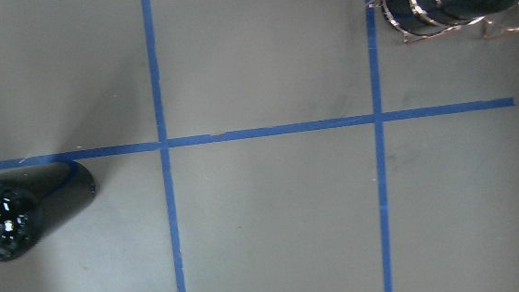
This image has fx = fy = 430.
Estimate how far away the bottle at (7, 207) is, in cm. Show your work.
Real size ≈ 6.9 cm
Edges: (0, 174), (19, 256)
Apparent size = √((19 - 0)² + (256 - 174)²) = 84 px
Depth = focal length · real size / apparent size = 430 · 6.9 / 84 = 35.3 cm
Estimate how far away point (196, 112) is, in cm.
48.3
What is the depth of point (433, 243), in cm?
50.2
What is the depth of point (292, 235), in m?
0.502
